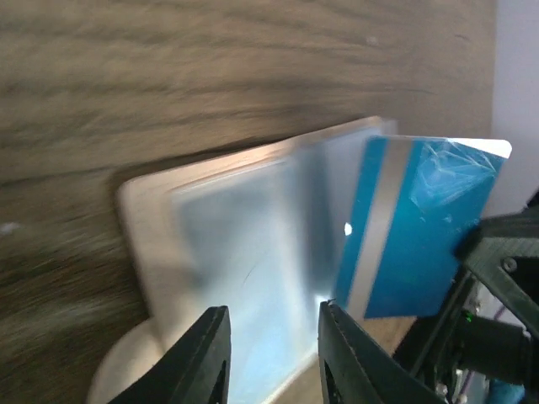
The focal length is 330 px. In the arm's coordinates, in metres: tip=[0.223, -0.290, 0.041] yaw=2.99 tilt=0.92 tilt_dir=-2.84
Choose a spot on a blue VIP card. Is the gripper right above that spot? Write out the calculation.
Blue VIP card: at (424, 188)
Going straight down, the gripper lands at: (216, 304)
Gap right in the image ~ 0.063 m
Gap up in the image ~ 0.037 m
Image right, in the arm's axes = (cos(yaw), sin(yaw)) = (cos(2.99), sin(2.99)) = (-0.989, 0.151)
Image up, in the arm's axes = (-sin(yaw), cos(yaw)) = (-0.151, -0.989)
Move = gap right * image right + gap up * image up = 0.063 * (-0.989, 0.151) + 0.037 * (-0.151, -0.989) = (-0.068, -0.027) m
Target = tip + move = (0.223, -0.290) + (-0.068, -0.027) = (0.155, -0.317) m
Distance to move = sqrt((-0.068)**2 + (-0.027)**2) = 0.073 m
Lined up (within 0.02 m)? 0.073 >= 0.02, so no
